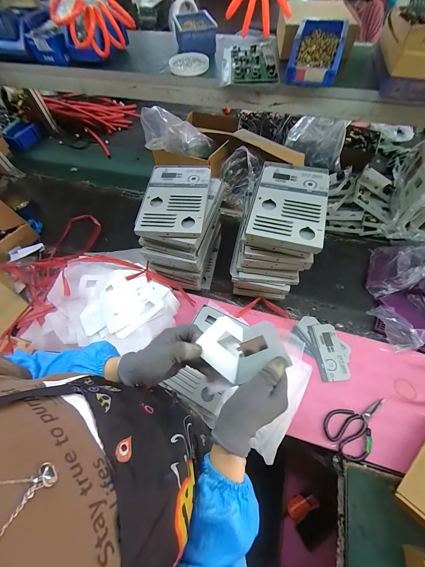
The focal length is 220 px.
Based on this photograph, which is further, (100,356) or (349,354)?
(349,354)

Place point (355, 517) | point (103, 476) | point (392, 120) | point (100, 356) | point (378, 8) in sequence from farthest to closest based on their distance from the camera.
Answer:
point (378, 8), point (392, 120), point (355, 517), point (100, 356), point (103, 476)

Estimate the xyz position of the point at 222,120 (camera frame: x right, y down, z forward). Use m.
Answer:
(0.046, -0.740, 1.022)

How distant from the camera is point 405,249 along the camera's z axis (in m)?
0.683

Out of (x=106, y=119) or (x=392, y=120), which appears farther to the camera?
(x=106, y=119)

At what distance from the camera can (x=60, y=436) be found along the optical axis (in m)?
0.187

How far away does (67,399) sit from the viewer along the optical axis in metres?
0.231

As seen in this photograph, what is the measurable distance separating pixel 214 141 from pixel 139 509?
0.946m

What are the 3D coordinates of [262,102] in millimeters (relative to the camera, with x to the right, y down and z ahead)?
(127, -457, 567)

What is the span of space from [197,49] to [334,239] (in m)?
0.729

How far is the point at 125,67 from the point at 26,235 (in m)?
0.657

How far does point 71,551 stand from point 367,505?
594mm

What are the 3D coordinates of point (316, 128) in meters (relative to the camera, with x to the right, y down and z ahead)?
(0.448, -0.668, 0.969)

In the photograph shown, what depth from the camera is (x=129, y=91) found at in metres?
0.658

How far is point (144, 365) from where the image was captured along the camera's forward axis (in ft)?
1.095

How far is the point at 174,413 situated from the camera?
0.349m

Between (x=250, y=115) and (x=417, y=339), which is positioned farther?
(x=250, y=115)

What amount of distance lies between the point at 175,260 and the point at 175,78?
20.14 inches

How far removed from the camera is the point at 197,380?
1.716ft

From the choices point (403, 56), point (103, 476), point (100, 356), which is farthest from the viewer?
point (403, 56)

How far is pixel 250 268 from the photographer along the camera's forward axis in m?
0.563

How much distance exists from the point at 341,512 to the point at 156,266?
2.285 ft

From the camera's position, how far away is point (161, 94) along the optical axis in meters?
0.648
